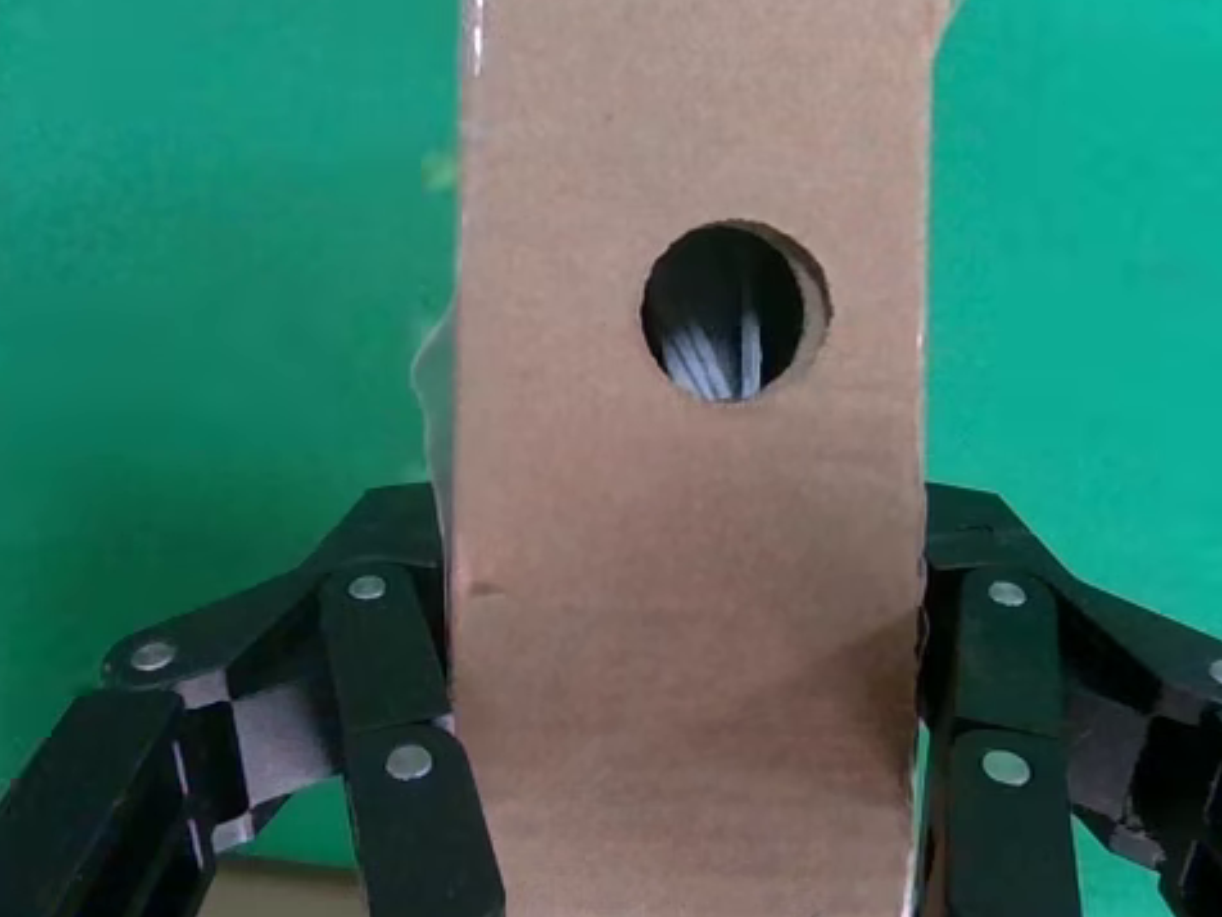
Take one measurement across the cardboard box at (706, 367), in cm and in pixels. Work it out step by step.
Real span ≈ 4.8 cm
Endpoints: (456, 361), (923, 374)
Apparent span = √((923 − 456)² + (374 − 361)²) = 467 px
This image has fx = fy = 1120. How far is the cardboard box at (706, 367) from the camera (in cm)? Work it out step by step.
Distance = focal length × real span / apparent span = 1120 × 4.8 / 467 = 11.5 cm
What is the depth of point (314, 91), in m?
0.415
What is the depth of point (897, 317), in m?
0.116
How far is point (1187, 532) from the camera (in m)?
0.407
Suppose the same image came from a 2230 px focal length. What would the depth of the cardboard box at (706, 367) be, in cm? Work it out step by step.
Distance = focal length × real span / apparent span = 2230 × 4.8 / 467 = 22.9 cm
